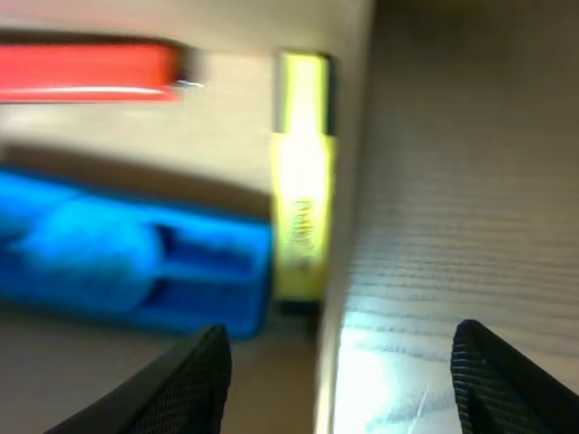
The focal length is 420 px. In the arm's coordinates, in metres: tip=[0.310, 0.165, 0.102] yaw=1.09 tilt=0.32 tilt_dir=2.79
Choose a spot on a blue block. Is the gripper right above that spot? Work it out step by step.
Blue block: at (86, 251)
Spot straight below the gripper: (351, 243)
Error right in the image ≈ -0.113 m
Error up in the image ≈ 0.002 m
Image right, in the arm's axes = (cos(yaw), sin(yaw)) = (cos(1.09), sin(1.09)) = (0.462, 0.887)
Image up, in the arm's axes = (-sin(yaw), cos(yaw)) = (-0.887, 0.462)
Move = error right × image right + error up × image up = -0.113 × (0.462, 0.887) + 0.002 × (-0.887, 0.462) = (-0.054, -0.099) m
Target = tip + move = (0.310, 0.165) + (-0.054, -0.099) = (0.256, 0.066) m
Distance to move = √((-0.054)² + (-0.099)²) = 0.113 m
Lined up (within 0.02 m)? 0.113 ≥ 0.02, so no
